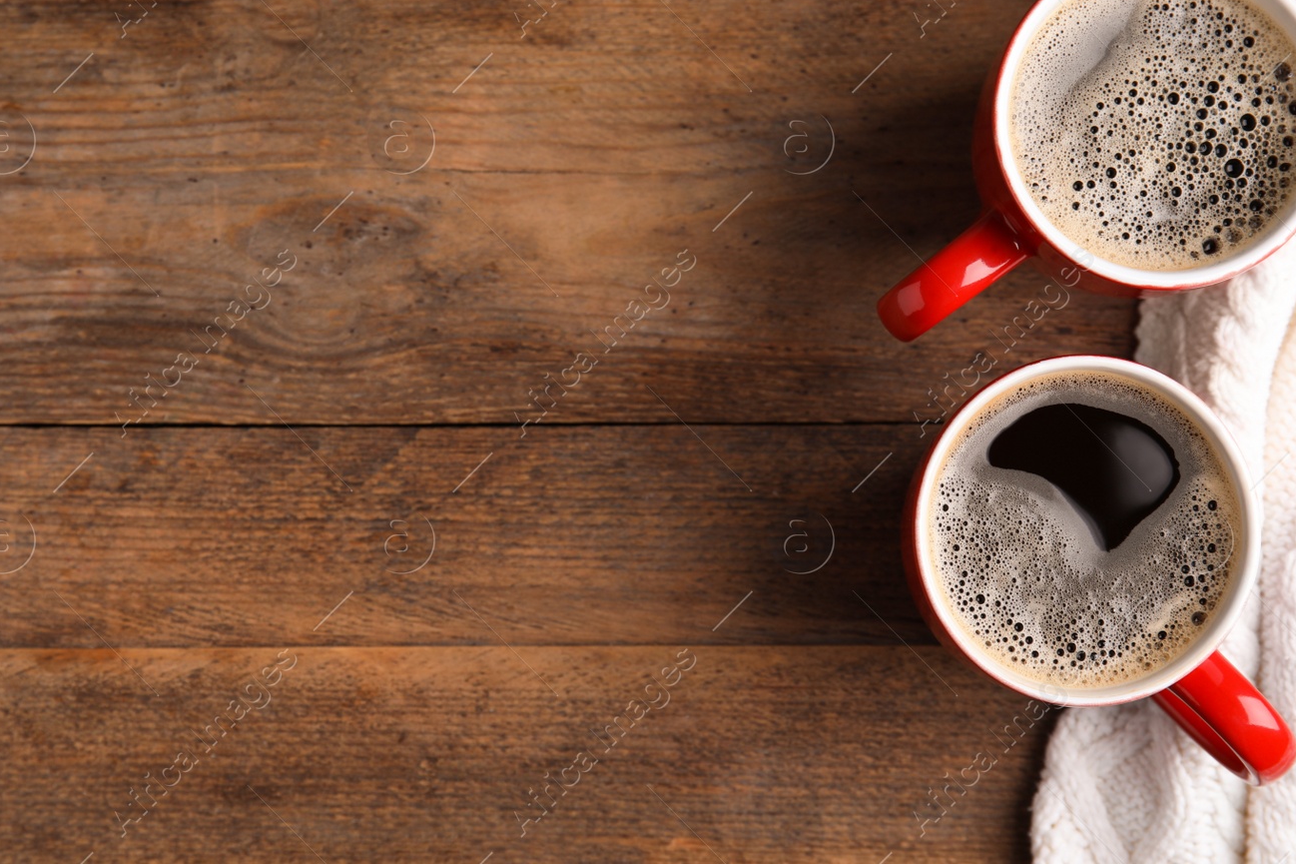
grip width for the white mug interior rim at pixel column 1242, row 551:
81 millimeters
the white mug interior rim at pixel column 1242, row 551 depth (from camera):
290 millimeters
